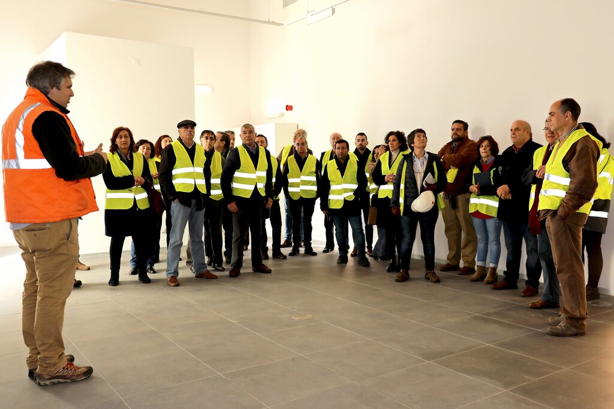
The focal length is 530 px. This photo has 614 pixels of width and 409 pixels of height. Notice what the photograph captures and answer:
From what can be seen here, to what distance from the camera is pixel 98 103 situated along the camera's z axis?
7.63 metres

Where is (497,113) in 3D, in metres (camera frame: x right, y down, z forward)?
(2.15, -1.03, 5.96)

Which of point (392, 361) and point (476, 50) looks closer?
point (392, 361)

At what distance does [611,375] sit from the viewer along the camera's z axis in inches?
117

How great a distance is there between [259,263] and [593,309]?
3.34 m

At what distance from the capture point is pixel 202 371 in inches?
120

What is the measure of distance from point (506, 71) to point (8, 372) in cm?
542

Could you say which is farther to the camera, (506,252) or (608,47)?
(506,252)

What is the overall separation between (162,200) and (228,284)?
1.30 m

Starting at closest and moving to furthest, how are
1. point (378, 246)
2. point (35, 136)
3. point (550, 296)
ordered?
1. point (35, 136)
2. point (550, 296)
3. point (378, 246)

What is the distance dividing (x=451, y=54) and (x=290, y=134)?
11.6ft

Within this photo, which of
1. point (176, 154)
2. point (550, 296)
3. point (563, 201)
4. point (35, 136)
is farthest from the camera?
point (176, 154)

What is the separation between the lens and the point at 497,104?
595cm

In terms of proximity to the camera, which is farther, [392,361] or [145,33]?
[145,33]

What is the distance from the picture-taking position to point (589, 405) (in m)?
2.58

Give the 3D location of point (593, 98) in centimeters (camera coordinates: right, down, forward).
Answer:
(274, -101, 505)

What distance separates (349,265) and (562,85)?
10.0ft

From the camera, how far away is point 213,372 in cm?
303

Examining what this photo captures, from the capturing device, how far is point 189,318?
4.18 m

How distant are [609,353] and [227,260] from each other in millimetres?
4494

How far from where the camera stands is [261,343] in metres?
3.54

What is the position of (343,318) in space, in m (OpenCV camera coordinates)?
(0.28, 0.90, 4.14)

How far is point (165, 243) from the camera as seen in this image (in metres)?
8.45
